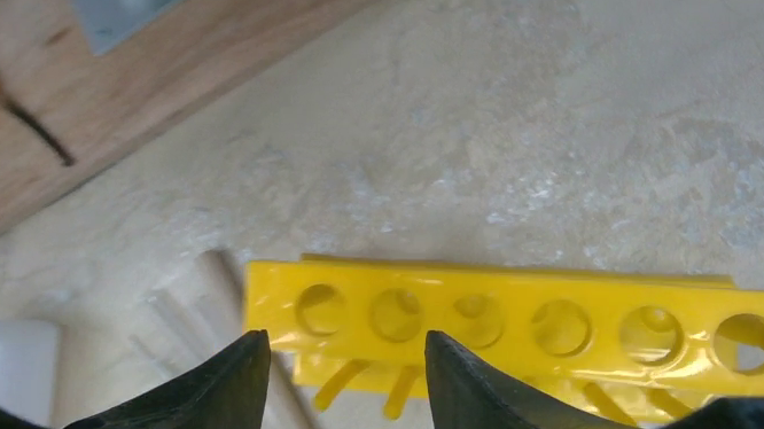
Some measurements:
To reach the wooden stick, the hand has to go left.
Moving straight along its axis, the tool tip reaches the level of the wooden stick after 13 centimetres.
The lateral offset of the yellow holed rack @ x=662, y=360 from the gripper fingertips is 12 centimetres right.
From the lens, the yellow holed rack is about 19 centimetres away.
